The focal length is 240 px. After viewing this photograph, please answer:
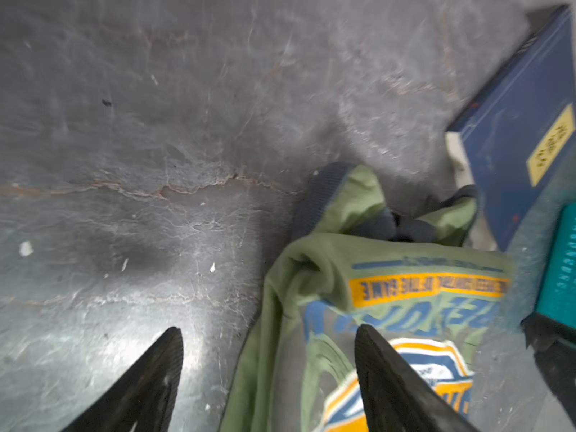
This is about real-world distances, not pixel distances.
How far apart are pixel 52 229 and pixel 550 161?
405 millimetres

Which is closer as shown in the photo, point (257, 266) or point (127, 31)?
point (127, 31)

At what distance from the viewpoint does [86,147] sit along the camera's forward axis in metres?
0.086

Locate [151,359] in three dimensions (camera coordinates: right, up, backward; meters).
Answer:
(-0.041, -0.040, -0.070)

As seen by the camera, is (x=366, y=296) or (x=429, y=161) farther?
(x=429, y=161)

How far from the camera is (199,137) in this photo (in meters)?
0.106

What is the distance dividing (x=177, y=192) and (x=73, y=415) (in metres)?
0.104

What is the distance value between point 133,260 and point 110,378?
0.178 ft

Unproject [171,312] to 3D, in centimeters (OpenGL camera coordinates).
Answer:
(-5.8, -4.4, -11.6)

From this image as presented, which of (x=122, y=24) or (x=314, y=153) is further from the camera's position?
(x=314, y=153)

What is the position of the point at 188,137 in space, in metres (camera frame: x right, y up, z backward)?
(-0.045, 0.033, -0.104)

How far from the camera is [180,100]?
0.326 ft

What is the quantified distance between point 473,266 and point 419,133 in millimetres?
89

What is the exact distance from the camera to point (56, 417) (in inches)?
3.94

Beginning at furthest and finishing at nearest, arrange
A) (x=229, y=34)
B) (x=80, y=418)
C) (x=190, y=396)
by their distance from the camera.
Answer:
(x=190, y=396)
(x=229, y=34)
(x=80, y=418)

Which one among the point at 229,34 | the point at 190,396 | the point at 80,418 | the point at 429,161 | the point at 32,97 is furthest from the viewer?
the point at 429,161

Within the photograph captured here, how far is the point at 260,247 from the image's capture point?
0.438ft

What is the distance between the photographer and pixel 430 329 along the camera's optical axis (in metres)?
0.149

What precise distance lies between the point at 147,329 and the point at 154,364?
0.052m

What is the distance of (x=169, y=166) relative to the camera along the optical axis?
10.2cm

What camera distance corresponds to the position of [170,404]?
0.270 feet

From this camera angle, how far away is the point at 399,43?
15.4 centimetres

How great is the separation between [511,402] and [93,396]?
567mm
